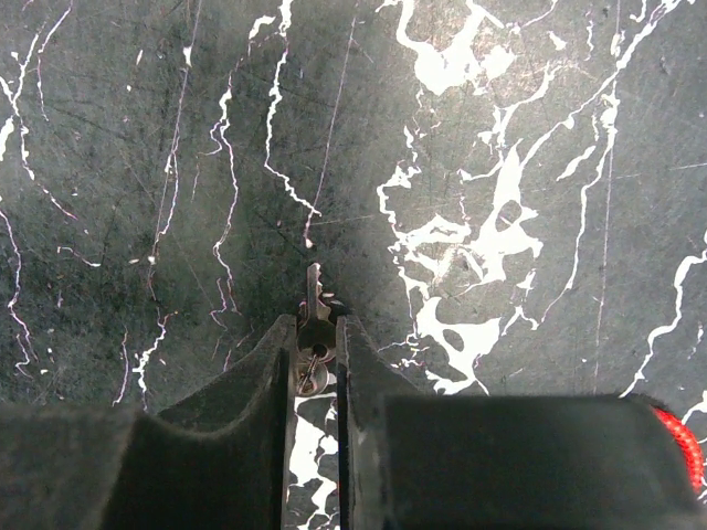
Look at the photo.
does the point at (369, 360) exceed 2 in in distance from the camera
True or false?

true

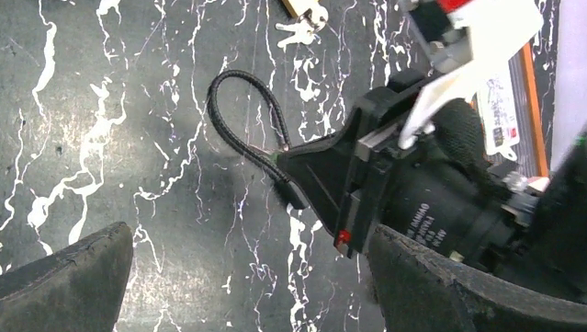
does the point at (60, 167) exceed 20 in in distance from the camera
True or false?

false

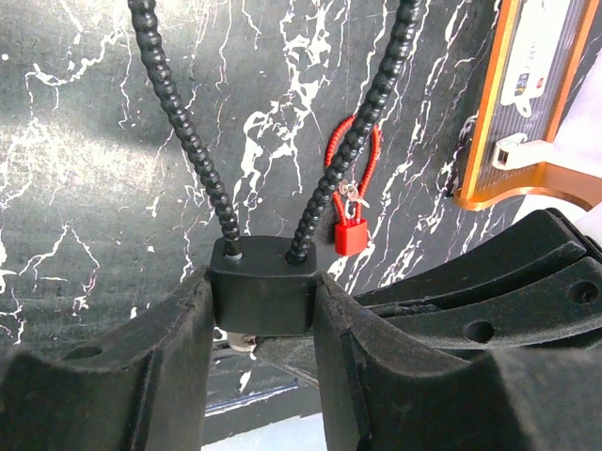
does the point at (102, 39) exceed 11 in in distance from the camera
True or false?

false

